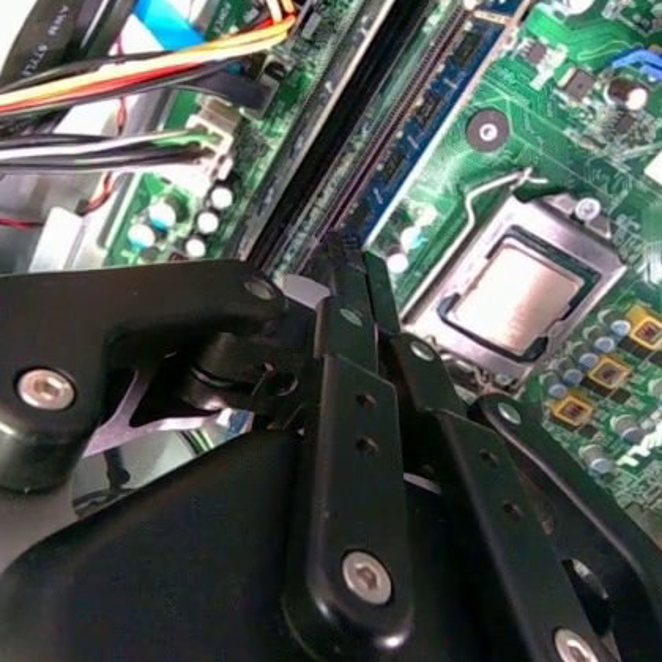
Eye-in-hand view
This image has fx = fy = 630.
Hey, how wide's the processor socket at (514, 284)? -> 0.056 m
